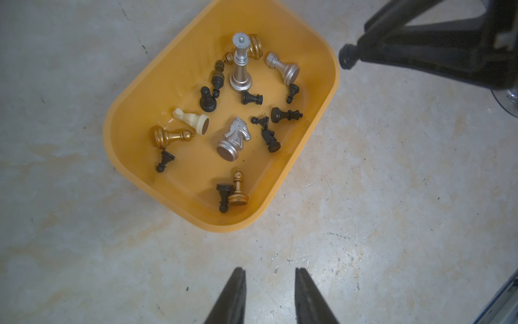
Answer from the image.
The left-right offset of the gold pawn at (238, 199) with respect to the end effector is 1.1 inches to the left.
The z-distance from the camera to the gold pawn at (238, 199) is 8.2 inches.
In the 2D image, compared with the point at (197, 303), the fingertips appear higher.
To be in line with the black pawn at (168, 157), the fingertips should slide 4.3 inches to the left.
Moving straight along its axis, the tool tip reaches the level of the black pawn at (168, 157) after 5.2 inches.
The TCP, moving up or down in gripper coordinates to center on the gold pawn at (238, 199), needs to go 1.4 inches down.
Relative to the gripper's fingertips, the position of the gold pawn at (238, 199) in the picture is higher.
